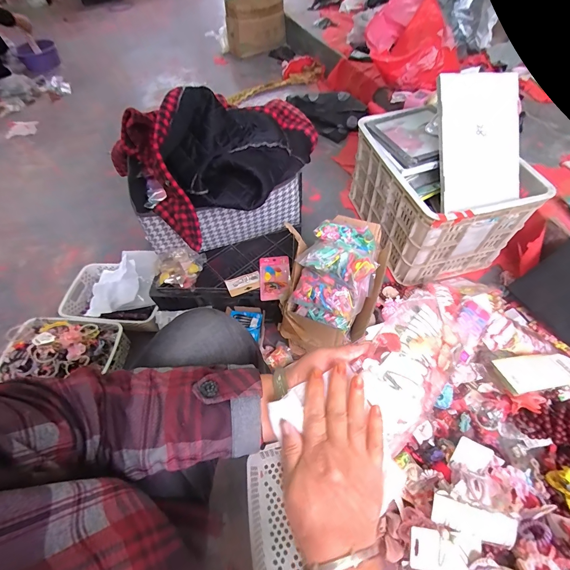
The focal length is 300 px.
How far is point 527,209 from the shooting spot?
774 mm

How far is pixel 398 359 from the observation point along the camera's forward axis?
32.7 centimetres

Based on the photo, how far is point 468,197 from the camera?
793mm

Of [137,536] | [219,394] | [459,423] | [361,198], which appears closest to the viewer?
[137,536]

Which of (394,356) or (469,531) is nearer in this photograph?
(394,356)

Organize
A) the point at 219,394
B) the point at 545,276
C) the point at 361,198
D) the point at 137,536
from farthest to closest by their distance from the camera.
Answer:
the point at 361,198, the point at 545,276, the point at 219,394, the point at 137,536

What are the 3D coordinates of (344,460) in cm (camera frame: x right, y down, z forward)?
(5.3, 15.6, 26.6)

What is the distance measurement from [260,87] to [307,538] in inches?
77.60

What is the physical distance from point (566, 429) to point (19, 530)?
96.0 cm

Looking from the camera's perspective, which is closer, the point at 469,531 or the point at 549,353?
the point at 469,531

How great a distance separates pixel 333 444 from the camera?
274mm

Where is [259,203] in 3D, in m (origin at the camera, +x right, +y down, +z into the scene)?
(-0.056, -0.177, 0.649)

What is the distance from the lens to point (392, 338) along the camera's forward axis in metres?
0.333

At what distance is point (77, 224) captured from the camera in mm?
1349

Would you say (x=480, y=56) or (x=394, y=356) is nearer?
(x=394, y=356)

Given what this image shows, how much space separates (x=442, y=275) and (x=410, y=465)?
57.5 centimetres

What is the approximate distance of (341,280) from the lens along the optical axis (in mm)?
619

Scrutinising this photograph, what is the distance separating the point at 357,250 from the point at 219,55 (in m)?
1.967

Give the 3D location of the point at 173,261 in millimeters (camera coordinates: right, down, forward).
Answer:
(-288, -60, 769)

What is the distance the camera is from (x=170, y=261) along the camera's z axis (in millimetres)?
772

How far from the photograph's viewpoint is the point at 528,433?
709 millimetres

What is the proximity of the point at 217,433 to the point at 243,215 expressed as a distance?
550 millimetres

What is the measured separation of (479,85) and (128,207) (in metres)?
1.250
